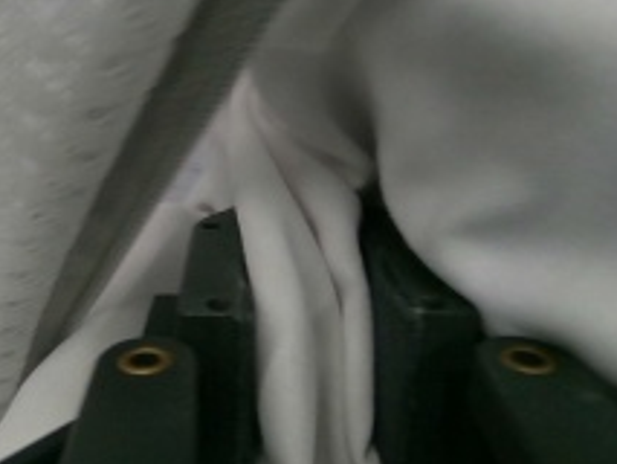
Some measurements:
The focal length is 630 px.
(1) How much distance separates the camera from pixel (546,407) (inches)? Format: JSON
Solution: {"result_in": 2.7}
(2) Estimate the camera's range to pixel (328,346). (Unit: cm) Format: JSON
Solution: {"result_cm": 8.8}
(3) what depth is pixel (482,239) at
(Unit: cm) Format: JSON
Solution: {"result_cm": 7.8}
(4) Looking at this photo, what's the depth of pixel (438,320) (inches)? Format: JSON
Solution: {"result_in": 3.1}
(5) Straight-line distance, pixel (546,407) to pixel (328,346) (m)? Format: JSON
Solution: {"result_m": 0.029}
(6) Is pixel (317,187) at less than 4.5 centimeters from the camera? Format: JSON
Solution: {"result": false}
